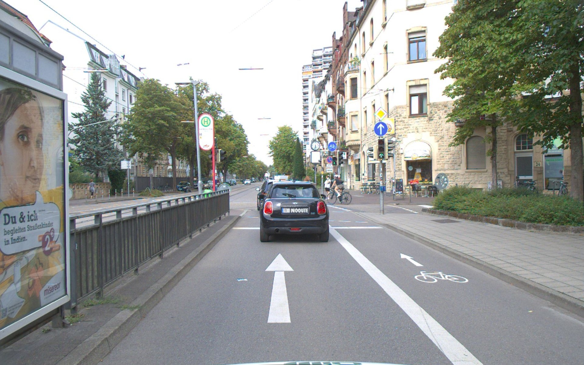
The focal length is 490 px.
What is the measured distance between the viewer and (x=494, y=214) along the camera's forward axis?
14.6 metres

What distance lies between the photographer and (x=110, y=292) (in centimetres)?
579

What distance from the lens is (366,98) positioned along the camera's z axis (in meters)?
44.6

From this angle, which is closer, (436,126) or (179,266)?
(179,266)

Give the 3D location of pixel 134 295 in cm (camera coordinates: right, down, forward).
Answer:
(-187, 127, 565)

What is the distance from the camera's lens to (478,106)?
85.0 feet

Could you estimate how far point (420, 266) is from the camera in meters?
8.51

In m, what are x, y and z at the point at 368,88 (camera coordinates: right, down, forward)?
(6.36, -7.76, 43.65)

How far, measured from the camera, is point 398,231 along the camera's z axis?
14.0 meters

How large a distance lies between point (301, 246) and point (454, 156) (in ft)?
76.4

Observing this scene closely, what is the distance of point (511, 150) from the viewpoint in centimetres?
2981

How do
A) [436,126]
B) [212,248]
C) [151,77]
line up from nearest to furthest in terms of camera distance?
[212,248] → [436,126] → [151,77]

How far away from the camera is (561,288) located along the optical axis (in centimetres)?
639

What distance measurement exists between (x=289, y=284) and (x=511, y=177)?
26.3 m

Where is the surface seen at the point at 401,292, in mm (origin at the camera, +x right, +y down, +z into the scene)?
(1404, 1434, 6553)

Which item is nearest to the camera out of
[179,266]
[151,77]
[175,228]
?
[179,266]

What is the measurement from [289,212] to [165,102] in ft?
156

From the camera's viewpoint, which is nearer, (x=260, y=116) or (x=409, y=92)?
(x=409, y=92)

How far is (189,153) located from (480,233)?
68.7 meters

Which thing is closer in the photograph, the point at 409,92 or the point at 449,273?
the point at 449,273

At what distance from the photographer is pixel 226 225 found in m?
14.4

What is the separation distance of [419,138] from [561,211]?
70.5ft

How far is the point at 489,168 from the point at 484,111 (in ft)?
14.5
